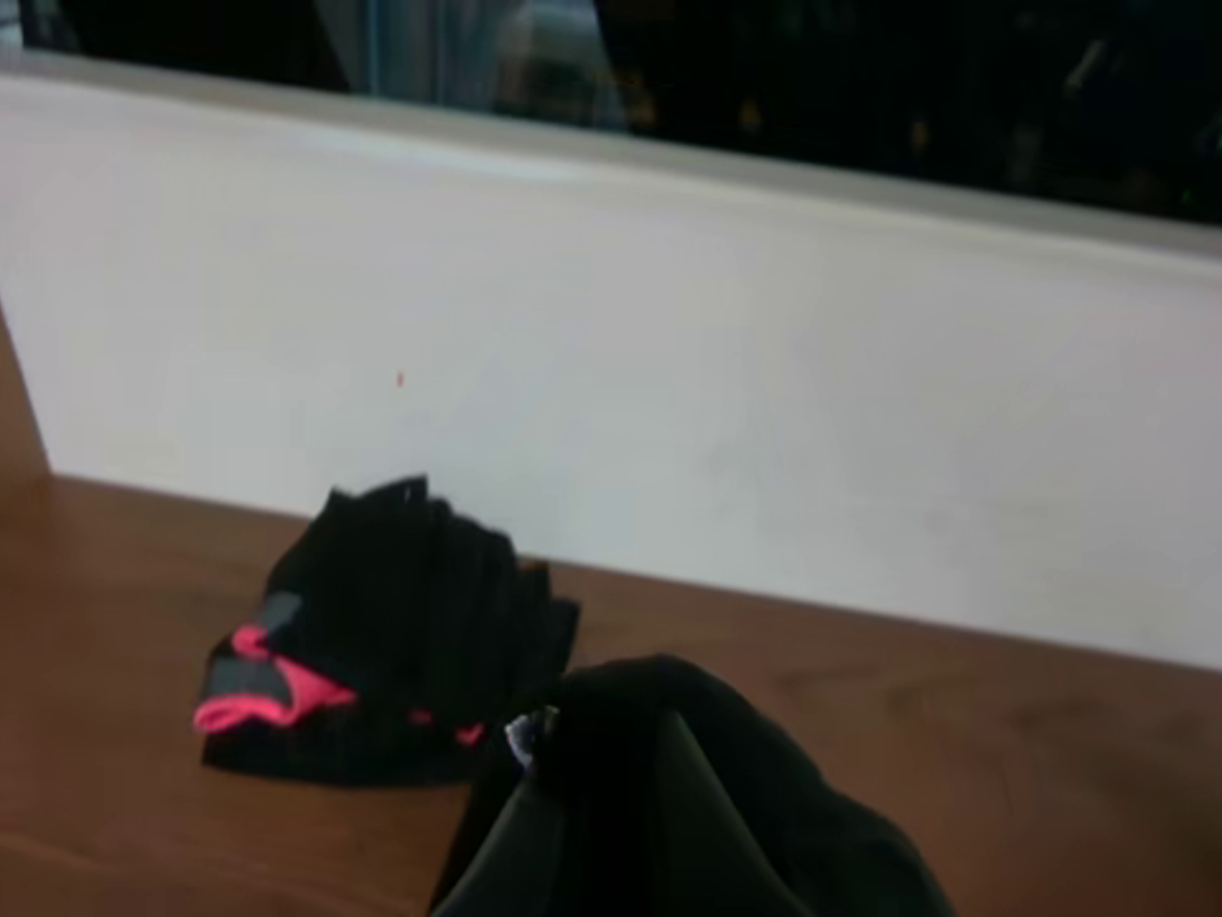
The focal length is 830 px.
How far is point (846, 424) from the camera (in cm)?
67.4
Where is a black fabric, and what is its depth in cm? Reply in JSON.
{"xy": [436, 627], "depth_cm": 56.3}
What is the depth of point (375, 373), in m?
0.700
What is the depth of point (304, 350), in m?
0.696
